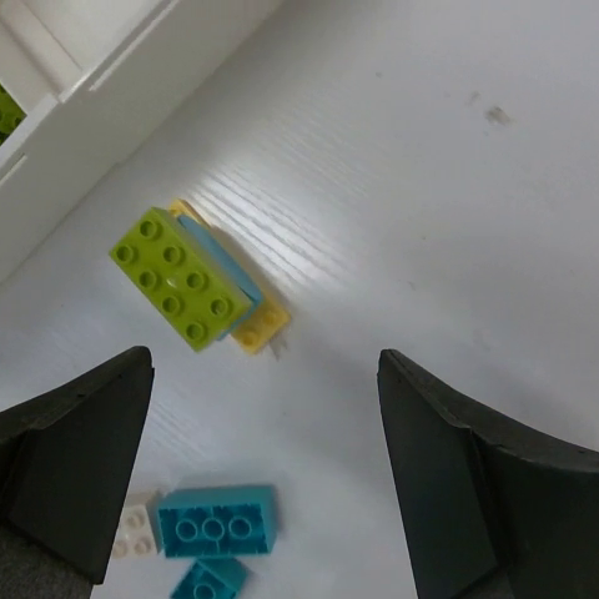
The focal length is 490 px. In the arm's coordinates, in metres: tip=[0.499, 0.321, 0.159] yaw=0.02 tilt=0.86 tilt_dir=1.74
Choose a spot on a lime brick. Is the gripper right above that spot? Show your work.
Lime brick: at (159, 255)
Going straight down, the gripper lands at: (314, 324)
Gap right in the picture ≈ -0.062 m
Gap up in the picture ≈ 0.036 m
Picture right, in the arm's axes = (cos(yaw), sin(yaw)) = (cos(0.02), sin(0.02)) = (1.000, 0.020)
Picture up, in the arm's axes = (-sin(yaw), cos(yaw)) = (-0.020, 1.000)
Move = gap right × picture right + gap up × picture up = -0.062 × (1.000, 0.020) + 0.036 × (-0.020, 1.000) = (-0.063, 0.035) m
Goal = tip + move = (0.499, 0.321) + (-0.063, 0.035) = (0.436, 0.356) m
Length of the move = √((-0.063)² + 0.035²) = 0.072 m
Lined up (within 0.02 m)? 0.072 ≥ 0.02, so no
